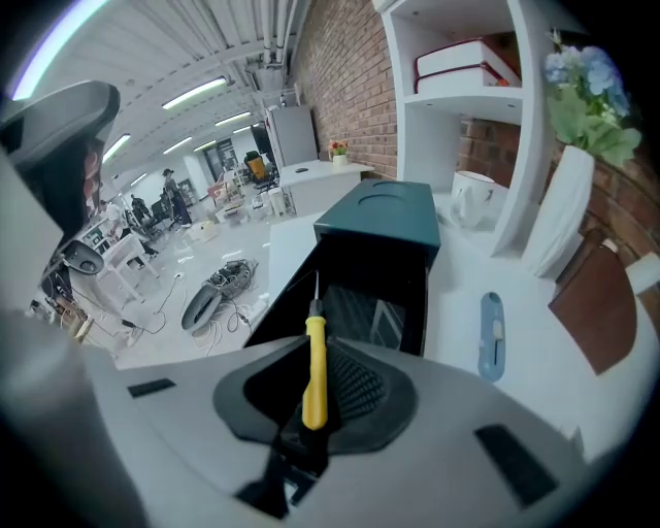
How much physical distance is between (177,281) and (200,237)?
0.905m

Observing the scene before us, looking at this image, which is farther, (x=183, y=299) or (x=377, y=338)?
(x=183, y=299)

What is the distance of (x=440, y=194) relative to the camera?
358 millimetres

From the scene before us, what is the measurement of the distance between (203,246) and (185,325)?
148.9cm

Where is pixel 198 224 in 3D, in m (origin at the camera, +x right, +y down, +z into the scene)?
(-2.030, -0.647, 2.186)

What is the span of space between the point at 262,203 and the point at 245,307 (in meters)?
1.891

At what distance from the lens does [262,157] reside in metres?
2.855

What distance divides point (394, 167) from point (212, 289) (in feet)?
5.292

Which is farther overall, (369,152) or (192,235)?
(192,235)

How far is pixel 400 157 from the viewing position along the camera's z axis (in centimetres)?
32.2

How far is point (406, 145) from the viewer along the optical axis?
0.291m

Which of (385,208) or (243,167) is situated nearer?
(385,208)

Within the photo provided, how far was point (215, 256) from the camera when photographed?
183.4cm

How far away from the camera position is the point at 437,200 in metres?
0.331

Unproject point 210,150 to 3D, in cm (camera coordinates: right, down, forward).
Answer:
(-270.5, -281.1, 288.7)

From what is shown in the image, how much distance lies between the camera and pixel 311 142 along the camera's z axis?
1797 millimetres

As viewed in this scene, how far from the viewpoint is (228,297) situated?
1.244 metres
